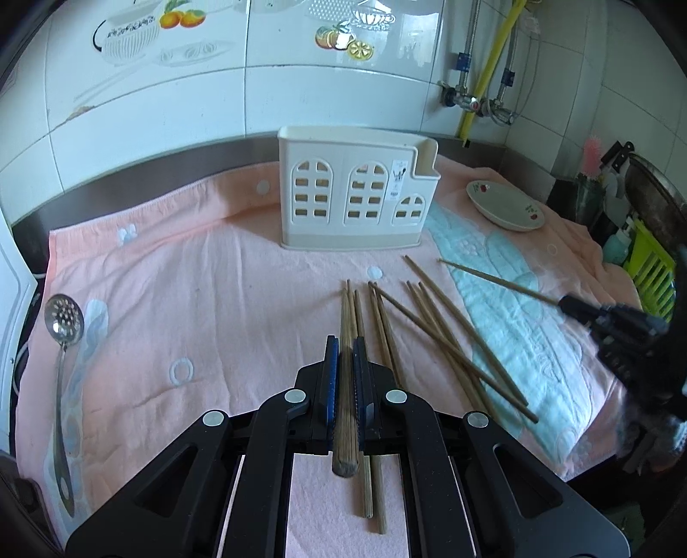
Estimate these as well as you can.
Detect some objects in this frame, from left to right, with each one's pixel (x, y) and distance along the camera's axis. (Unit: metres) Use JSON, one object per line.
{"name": "white plastic basket", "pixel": [342, 188], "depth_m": 0.278}
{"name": "white plate", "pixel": [507, 207], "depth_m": 0.490}

